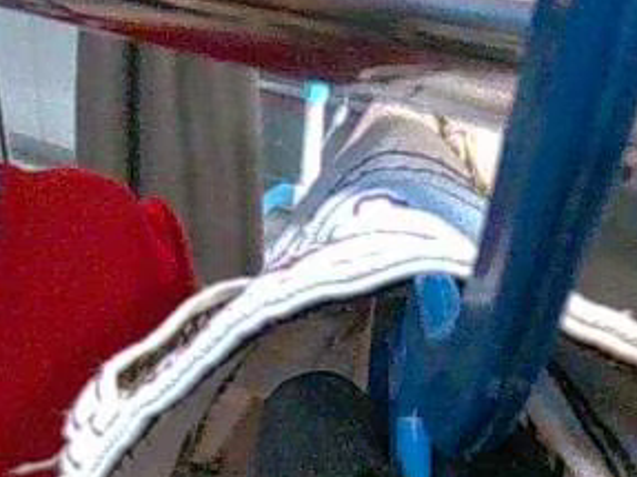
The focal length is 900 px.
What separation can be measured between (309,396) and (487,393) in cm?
1.9

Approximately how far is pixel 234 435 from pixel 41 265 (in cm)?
19.3

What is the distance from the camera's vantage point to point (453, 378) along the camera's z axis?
7.2 centimetres

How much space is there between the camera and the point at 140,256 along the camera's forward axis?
303 millimetres

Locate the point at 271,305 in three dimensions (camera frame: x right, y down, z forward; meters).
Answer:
(-0.005, 0.006, 0.087)

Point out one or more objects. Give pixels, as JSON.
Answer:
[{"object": "blue hanger", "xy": [562, 147]}]

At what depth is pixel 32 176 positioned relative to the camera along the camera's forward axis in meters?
0.28

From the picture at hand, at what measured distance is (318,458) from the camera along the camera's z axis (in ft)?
0.23

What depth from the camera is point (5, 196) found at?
10.63 inches

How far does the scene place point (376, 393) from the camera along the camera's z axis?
8.8cm

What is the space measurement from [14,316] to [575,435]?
0.21 m

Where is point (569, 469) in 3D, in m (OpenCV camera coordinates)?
(0.025, 0.023, 0.088)

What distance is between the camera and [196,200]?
1.01 m

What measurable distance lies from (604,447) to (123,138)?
993mm

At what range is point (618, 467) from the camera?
0.09 metres
